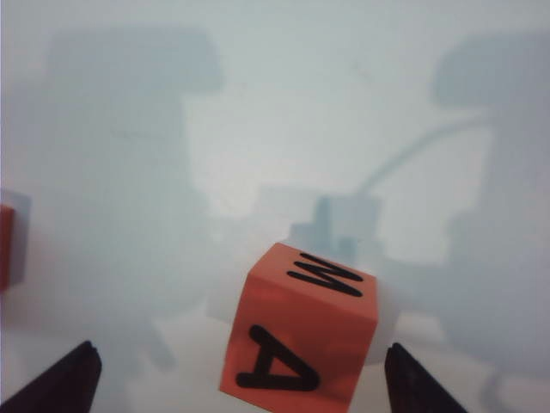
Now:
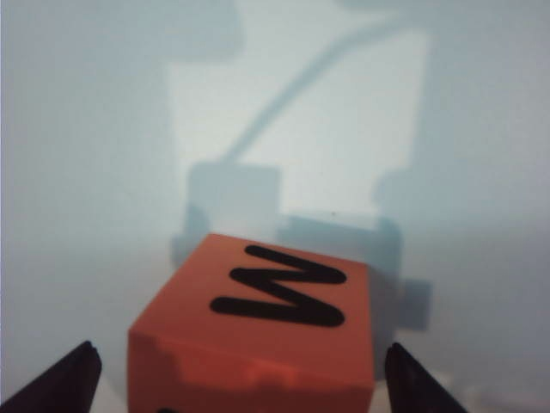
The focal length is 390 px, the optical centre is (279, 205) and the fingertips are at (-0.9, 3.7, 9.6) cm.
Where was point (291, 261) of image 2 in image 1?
[327, 263]
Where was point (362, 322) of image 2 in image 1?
[371, 298]
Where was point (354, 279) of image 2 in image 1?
[368, 281]
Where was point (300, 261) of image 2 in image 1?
[334, 266]
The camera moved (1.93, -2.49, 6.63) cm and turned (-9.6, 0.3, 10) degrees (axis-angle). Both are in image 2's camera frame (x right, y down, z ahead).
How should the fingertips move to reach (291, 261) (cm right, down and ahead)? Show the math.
Match in image 1: (327, 263)
Lens distortion: small
Corrected for the turn = (327, 263) rotated by (9.6, -0.3, -10) degrees = (328, 189)
Parallax in y = 189 − 261 = -72 px
Pixels from centre = 189 − 205 = -16 px
Depth = (focal length × move down − pixels from centre × move ahead) ÷ parallax = (390 × (-2.49) − (-16) × 6.63) ÷ (-72) = (-971.1 − (-106.08)) ÷ (-72) = -865.02 ÷ (-72) = 12.0 cm
Right of the camera = (x − centre x) × depth ÷ focal length = (291 − 279) × 12.0 ÷ 390 = 0.4 cm
Down from the camera = (y − centre y) × depth ÷ focal length = (261 − 205) × 12.0 ÷ 390 = 1.7 cm
Offset = (right, down, depth) − fingertips = (0.4, 1.7, 12.0) − (-0.9, 3.7, 9.6) = (1.3, -2.0, 2.4) cm
Would the fingertips close on that exact spot? no
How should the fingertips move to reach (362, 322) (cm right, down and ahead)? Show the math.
Match in image 1: (371, 298)
Lens distortion: small
Corrected for the turn = (371, 298) rotated by (9.6, -0.3, -10) degrees = (376, 215)
Parallax in y = 215 − 322 = -107 px
Pixels from centre = 215 − 205 = 10 px
Depth = (focal length × move down − pixels from centre × move ahead) ÷ parallax = (390 × (-2.49) − 10 × 6.63) ÷ (-107) = (-971.1 − 66.3) ÷ (-107) = -1037.4 ÷ (-107) = 9.7 cm
Right of the camera = (x − centre x) × depth ÷ focal length = (362 − 279) × 9.7 ÷ 390 = 2.1 cm
Down from the camera = (y − centre y) × depth ÷ focal length = (322 − 205) × 9.7 ÷ 390 = 2.9 cm
Offset = (right, down, depth) − fingertips = (2.1, 2.9, 9.7) − (-0.9, 3.7, 9.6) = (3.0, -0.8, 0.1) cm
Would the fingertips close on that exact spot? maybe
